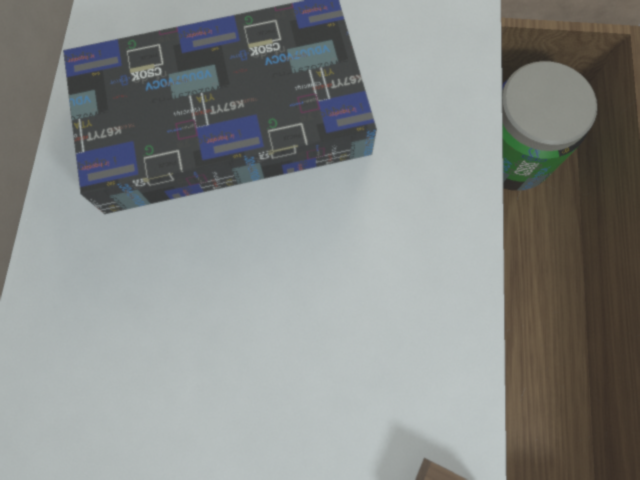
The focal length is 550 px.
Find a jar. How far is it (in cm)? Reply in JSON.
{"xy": [542, 121], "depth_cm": 41.0}
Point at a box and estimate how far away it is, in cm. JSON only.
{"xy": [216, 104], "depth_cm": 32.6}
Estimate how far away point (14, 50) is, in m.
0.948
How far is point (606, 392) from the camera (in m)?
0.420
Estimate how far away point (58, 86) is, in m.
0.373
